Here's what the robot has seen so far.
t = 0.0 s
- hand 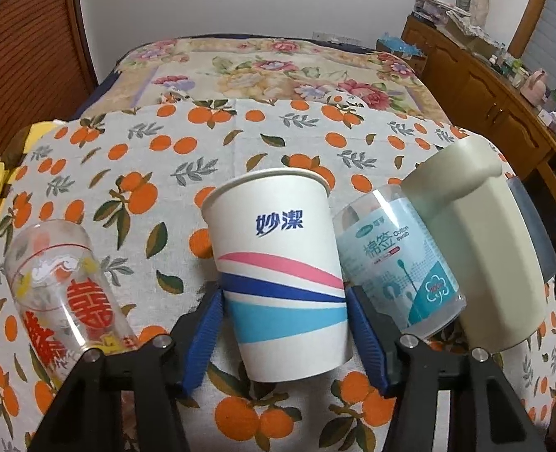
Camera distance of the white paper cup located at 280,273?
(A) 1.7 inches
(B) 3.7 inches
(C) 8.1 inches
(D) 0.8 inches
B
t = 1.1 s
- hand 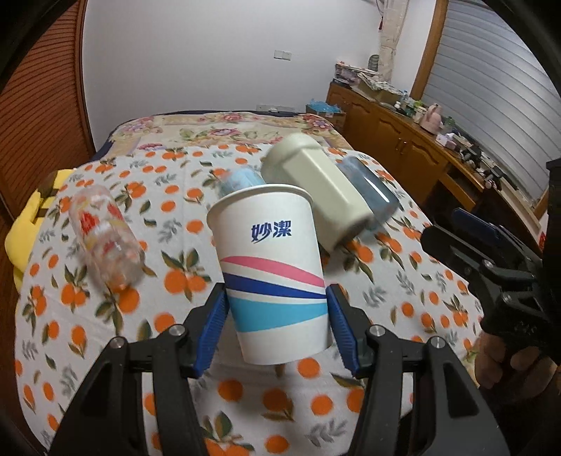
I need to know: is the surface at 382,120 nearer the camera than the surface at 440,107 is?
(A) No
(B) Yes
A
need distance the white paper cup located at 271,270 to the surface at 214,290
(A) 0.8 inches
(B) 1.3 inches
B
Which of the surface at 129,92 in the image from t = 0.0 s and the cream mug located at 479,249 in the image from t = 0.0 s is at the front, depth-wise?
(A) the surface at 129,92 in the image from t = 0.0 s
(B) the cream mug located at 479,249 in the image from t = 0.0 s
B
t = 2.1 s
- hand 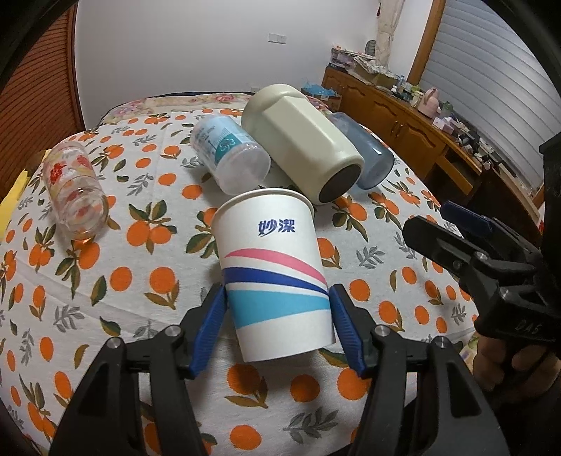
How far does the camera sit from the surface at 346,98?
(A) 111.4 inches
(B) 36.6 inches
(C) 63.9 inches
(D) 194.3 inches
C
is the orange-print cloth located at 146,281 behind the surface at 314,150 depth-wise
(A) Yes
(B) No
B
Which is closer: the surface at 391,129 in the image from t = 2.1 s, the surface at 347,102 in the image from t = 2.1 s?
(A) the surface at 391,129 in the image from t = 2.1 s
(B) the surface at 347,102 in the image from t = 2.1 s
A
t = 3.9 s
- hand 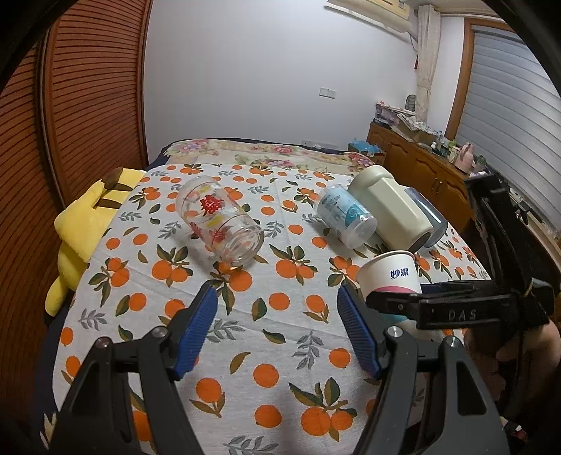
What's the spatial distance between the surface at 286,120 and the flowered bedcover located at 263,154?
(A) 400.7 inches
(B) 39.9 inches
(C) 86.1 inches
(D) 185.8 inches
B
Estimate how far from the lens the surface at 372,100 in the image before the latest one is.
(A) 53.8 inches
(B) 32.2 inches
A
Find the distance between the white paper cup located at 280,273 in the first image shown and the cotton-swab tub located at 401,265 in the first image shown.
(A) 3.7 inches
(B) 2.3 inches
B
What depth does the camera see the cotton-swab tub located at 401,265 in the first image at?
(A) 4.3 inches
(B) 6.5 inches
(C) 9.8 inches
A
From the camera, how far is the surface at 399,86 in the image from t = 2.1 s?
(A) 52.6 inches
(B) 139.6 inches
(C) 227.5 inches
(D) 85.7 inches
A
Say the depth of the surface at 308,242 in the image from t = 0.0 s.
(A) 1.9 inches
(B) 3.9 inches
B
